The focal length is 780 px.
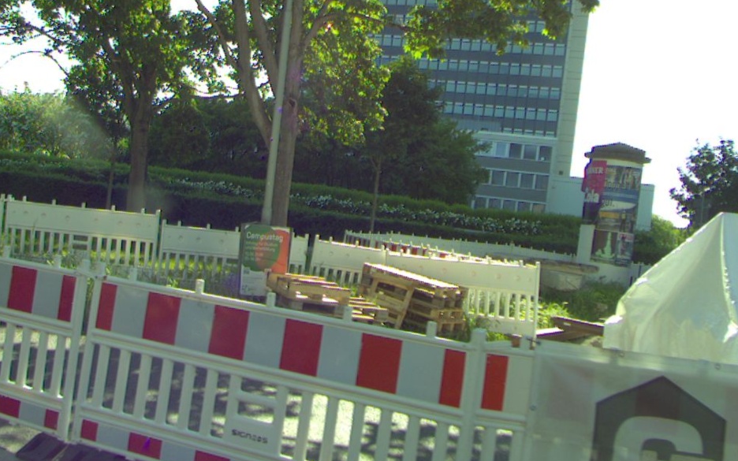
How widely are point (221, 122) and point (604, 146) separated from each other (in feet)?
95.6

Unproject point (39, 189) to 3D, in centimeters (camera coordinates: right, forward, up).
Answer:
(-1444, 3246, 174)

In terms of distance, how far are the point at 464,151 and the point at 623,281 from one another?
23.8 m

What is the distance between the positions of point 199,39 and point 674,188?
34.6 metres

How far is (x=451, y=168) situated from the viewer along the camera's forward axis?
45324 millimetres

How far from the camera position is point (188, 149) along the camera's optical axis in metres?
24.4

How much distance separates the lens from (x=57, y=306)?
13.9 feet

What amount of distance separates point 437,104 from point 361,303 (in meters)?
17.9

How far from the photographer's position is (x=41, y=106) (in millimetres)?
52985

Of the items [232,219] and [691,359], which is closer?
[691,359]

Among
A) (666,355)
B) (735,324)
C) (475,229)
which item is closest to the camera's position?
(735,324)

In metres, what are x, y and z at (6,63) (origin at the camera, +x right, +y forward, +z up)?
(-10.09, 20.36, 4.50)

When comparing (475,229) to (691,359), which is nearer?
(691,359)

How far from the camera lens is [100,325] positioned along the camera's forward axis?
8708mm

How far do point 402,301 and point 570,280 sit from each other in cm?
867

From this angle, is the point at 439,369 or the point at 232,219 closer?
the point at 439,369

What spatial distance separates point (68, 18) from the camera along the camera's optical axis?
57.3 feet

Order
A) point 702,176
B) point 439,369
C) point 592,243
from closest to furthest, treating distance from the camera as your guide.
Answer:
point 439,369 → point 592,243 → point 702,176

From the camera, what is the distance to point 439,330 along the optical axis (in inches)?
404

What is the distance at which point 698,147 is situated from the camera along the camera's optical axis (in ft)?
146

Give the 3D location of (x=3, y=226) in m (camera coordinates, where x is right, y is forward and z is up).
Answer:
(-5.01, 10.06, 0.04)

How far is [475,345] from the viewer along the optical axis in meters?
10.8

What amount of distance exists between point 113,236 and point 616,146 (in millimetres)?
15571
